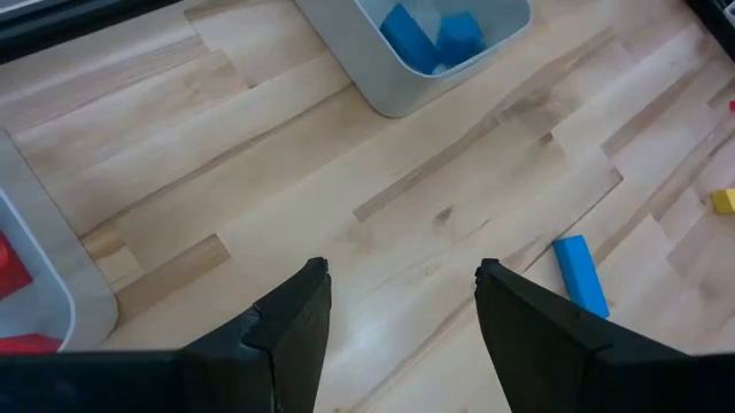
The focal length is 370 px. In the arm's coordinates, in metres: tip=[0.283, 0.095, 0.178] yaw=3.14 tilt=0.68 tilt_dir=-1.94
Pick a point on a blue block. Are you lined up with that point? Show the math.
Blue block: at (570, 247)
Going straight down, the gripper lands at: (318, 300)
Gap right in the image ≈ 0.222 m
Gap up in the image ≈ 0.047 m
Image right, in the arm's axes = (cos(yaw), sin(yaw)) = (cos(3.14), sin(3.14)) = (-1.000, 0.002)
Image up, in the arm's axes = (-sin(yaw), cos(yaw)) = (-0.002, -1.000)
Move = gap right · image right + gap up · image up = 0.222 · (-1.000, 0.002) + 0.047 · (-0.002, -1.000) = (-0.222, -0.047) m
Goal = tip + move = (0.283, 0.095) + (-0.222, -0.047) = (0.061, 0.048) m
Distance to move = √((-0.222)² + (-0.047)²) = 0.227 m
Lined up (within 0.02 m)? 0.227 ≥ 0.02, so no
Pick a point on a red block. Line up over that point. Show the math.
Red block: at (16, 279)
Going straight down, the gripper lands at: (318, 300)
Gap right in the image ≈ -0.188 m
Gap up in the image ≈ 0.011 m
Image right, in the arm's axes = (cos(yaw), sin(yaw)) = (cos(3.14), sin(3.14)) = (-1.000, 0.002)
Image up, in the arm's axes = (-sin(yaw), cos(yaw)) = (-0.002, -1.000)
Move = gap right · image right + gap up · image up = -0.188 · (-1.000, 0.002) + 0.011 · (-0.002, -1.000) = (0.188, -0.011) m
Goal = tip + move = (0.283, 0.095) + (0.188, -0.011) = (0.471, 0.084) m
Distance to move = √(0.188² + (-0.011)²) = 0.188 m
Already lined up (within 0.02 m)? 0.188 ≥ 0.02, so no
